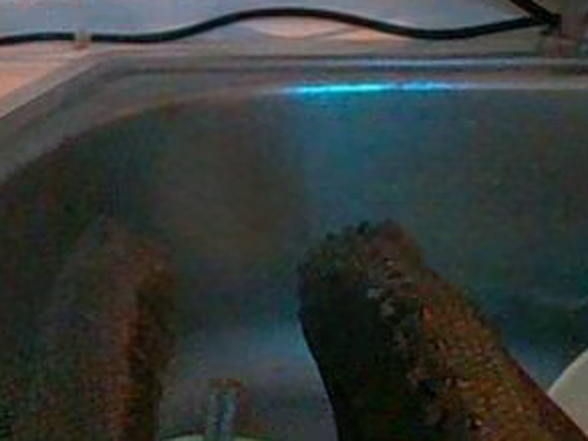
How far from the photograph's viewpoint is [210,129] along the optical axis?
0.429 metres

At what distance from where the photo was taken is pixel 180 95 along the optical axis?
0.425 metres

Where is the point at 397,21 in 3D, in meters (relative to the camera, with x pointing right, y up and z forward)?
(0.062, 0.123, 0.508)

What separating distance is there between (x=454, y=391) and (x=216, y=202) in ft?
1.220

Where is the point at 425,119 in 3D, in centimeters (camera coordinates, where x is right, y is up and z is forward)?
(6.6, 5.2, 43.2)

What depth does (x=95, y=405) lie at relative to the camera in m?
0.064

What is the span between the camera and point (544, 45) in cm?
44.7

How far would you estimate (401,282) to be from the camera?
83 mm

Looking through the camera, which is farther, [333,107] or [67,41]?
[67,41]

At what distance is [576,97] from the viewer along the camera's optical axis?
0.425 m

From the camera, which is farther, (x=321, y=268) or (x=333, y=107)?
(x=333, y=107)

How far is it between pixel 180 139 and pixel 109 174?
4.7 centimetres

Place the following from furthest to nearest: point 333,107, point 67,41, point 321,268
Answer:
point 67,41 → point 333,107 → point 321,268

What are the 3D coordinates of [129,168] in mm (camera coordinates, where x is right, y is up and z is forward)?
(-84, 27, 403)

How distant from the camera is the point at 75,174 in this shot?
1.210 ft

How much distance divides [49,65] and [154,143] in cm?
12.1

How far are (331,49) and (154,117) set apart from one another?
13.6 cm

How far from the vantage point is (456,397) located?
69 mm

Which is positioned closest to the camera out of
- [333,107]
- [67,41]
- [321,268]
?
[321,268]

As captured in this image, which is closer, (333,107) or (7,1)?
(333,107)

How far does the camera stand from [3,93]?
1.422ft

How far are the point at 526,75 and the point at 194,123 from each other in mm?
171

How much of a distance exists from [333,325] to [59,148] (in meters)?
0.298
